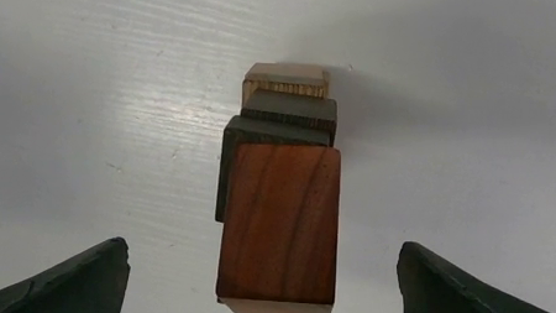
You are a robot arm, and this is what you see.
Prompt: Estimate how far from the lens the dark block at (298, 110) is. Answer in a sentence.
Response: The distance between the lens and the dark block at (298, 110) is 5.9 in.

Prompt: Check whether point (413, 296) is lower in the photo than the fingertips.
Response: Yes.

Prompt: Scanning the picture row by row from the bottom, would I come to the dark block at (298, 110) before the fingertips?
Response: No.

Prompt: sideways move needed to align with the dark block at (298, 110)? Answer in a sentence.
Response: The TCP must translate sideways to align with the dark block at (298, 110), by 0.4 in right.

